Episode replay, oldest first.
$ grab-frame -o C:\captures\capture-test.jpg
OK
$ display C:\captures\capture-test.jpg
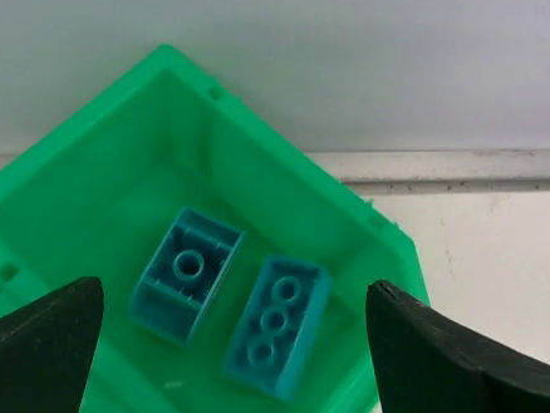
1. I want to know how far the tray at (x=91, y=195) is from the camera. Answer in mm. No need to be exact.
229 mm
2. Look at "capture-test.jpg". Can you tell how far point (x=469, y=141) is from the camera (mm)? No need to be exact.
313 mm
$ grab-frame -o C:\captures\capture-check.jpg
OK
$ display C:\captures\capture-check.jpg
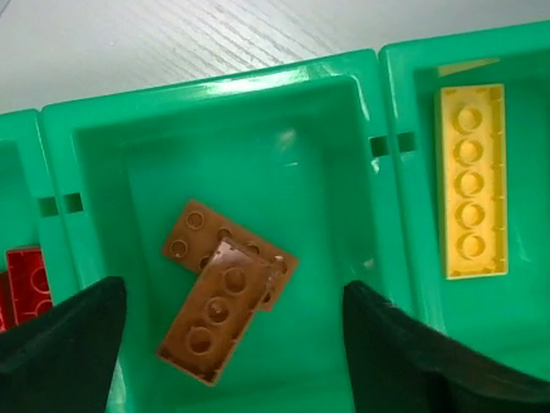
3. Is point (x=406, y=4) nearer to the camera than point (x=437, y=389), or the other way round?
Point (x=437, y=389)
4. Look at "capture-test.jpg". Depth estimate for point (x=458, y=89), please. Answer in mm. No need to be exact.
261 mm
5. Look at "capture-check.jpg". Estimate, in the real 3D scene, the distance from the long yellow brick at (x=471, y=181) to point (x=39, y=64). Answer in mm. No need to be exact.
222 mm
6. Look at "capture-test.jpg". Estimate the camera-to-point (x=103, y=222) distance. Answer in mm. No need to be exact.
256 mm
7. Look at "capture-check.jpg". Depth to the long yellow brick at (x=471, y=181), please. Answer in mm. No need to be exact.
250 mm
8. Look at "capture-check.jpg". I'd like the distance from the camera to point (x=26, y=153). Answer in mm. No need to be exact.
166 mm
